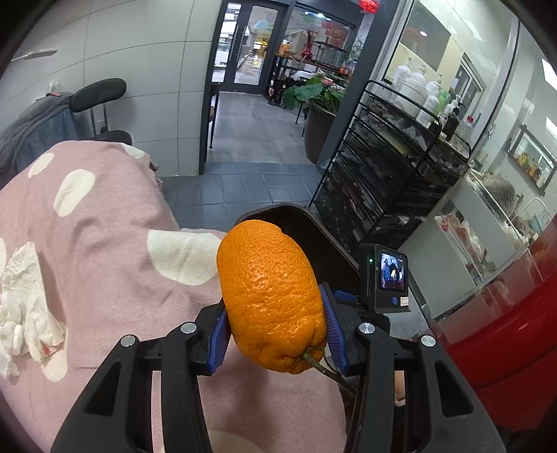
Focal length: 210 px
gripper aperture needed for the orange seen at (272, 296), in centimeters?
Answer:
Around 4.5 centimeters
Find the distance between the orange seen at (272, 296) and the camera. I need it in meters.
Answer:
Around 0.087 meters
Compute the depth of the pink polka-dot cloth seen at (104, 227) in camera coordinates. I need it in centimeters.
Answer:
Around 15.5 centimeters
